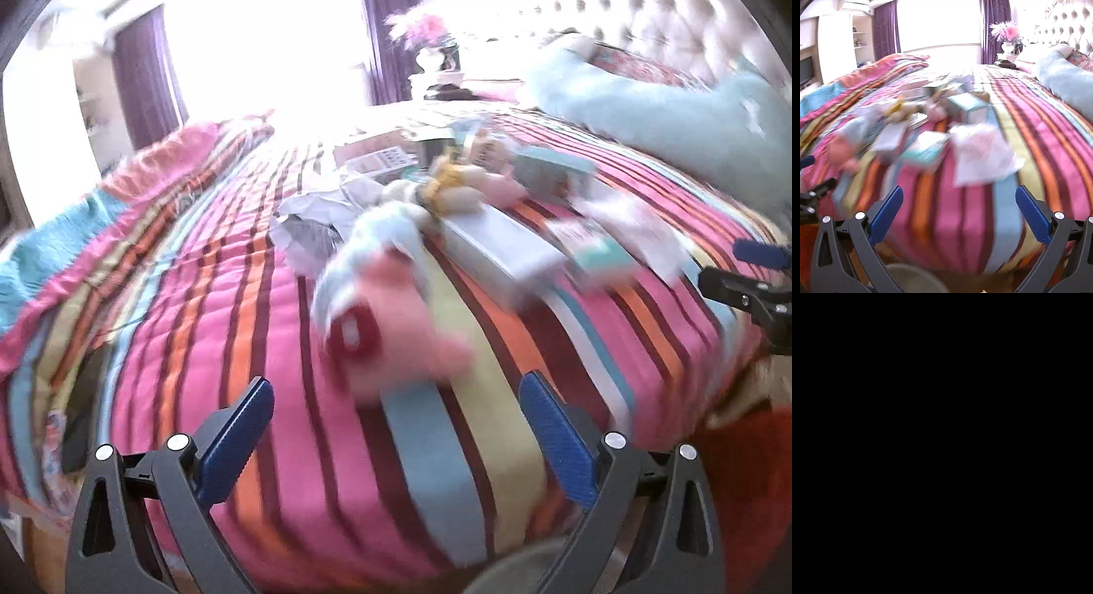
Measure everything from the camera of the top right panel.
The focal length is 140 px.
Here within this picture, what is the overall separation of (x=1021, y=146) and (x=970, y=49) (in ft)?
9.350

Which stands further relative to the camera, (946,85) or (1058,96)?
(1058,96)

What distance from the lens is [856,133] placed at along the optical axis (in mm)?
219

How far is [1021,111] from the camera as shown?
0.310 meters

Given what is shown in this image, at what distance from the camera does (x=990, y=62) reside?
2214 millimetres

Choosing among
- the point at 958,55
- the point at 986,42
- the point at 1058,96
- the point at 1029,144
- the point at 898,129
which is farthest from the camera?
the point at 958,55

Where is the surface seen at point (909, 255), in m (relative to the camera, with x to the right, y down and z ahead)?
(-0.054, 0.146, 0.140)

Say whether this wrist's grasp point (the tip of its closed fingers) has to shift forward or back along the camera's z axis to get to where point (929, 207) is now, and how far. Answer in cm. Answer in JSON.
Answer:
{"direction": "forward", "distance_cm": 2.7}

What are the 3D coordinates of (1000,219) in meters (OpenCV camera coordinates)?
(0.059, 0.082, 0.131)

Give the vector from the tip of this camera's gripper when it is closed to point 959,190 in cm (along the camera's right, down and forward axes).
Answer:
(0.2, 1.6, 3.6)

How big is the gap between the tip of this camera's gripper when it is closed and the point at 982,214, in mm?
48

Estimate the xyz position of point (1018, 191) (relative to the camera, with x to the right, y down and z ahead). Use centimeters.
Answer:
(5.9, 3.8, 9.9)

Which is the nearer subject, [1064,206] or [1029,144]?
[1064,206]

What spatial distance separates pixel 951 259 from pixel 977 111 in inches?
9.32

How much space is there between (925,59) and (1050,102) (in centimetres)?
146.1

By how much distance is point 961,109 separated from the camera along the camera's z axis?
249mm

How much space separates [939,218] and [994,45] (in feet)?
9.306

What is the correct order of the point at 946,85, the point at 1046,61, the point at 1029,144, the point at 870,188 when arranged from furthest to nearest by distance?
the point at 1046,61
the point at 946,85
the point at 1029,144
the point at 870,188

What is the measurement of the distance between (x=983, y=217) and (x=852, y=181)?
21.7 centimetres

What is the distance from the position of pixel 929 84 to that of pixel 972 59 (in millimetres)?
2597

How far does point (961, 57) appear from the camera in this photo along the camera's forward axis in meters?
2.384

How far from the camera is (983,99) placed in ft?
1.026

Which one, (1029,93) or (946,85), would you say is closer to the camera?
(946,85)

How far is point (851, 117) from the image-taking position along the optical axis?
1.395 ft

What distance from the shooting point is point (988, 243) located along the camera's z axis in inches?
4.84

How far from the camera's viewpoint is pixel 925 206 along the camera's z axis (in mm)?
156

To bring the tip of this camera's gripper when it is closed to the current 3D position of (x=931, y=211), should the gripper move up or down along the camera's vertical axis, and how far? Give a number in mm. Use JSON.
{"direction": "down", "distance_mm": 38}
